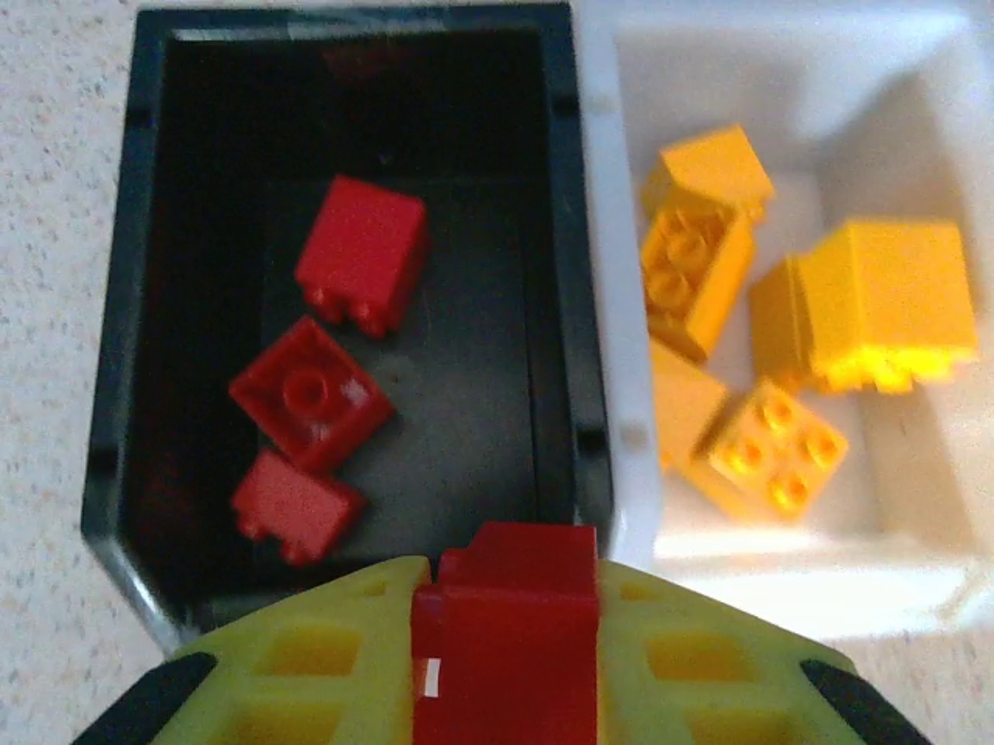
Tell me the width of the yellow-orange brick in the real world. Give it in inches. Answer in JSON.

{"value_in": 1.9}

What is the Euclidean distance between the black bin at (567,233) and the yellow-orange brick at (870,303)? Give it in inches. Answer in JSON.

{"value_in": 3.4}

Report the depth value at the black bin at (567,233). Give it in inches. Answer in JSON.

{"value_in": 6.0}

